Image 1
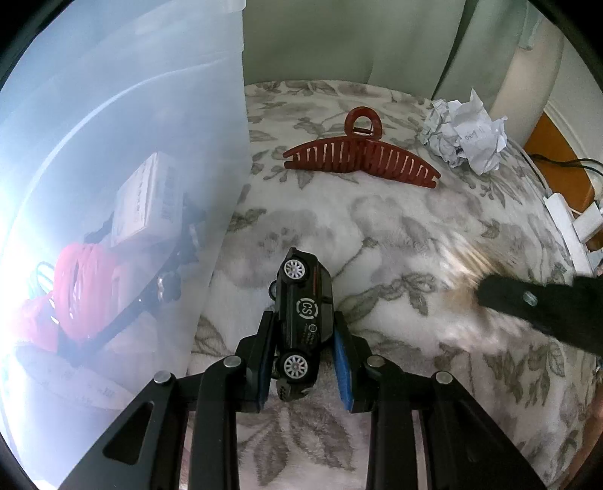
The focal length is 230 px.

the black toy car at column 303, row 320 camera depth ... 99 millimetres
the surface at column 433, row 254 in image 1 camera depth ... 144 millimetres
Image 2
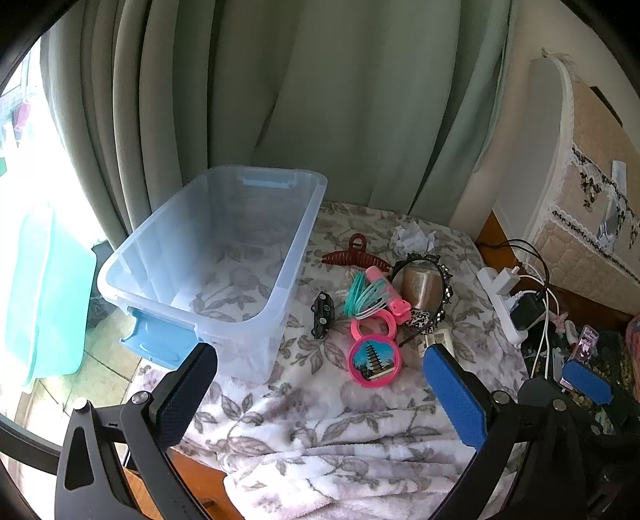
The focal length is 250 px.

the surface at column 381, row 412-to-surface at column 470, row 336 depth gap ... 105 millimetres
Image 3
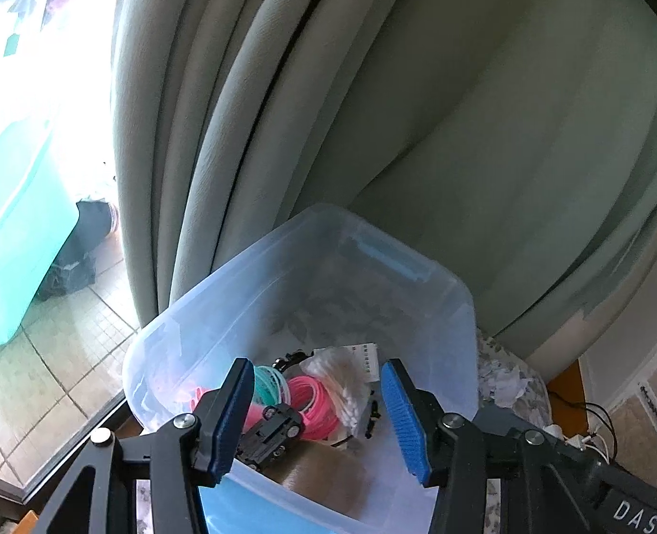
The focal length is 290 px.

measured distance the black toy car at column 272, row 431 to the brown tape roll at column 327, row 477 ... 59 millimetres
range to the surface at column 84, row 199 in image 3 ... 825 millimetres
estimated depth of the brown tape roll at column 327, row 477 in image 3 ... 188 millimetres
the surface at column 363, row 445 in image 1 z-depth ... 90 millimetres
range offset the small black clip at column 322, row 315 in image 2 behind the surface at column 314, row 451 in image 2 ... 123 millimetres
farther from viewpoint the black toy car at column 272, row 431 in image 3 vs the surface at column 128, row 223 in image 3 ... The surface at column 128, row 223 in image 3
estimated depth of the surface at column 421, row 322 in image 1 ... 122 millimetres
